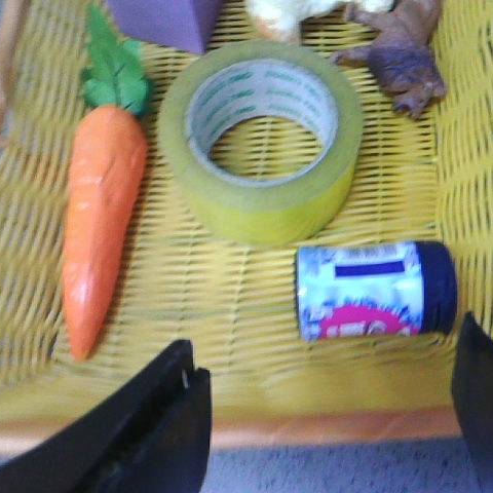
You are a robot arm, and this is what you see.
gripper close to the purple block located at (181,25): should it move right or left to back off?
right
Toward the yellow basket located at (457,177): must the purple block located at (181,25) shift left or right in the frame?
right
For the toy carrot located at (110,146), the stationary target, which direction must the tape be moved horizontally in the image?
left
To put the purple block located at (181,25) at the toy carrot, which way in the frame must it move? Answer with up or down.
down
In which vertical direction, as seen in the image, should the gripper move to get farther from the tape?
down
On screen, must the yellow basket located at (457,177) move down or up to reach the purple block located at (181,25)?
up
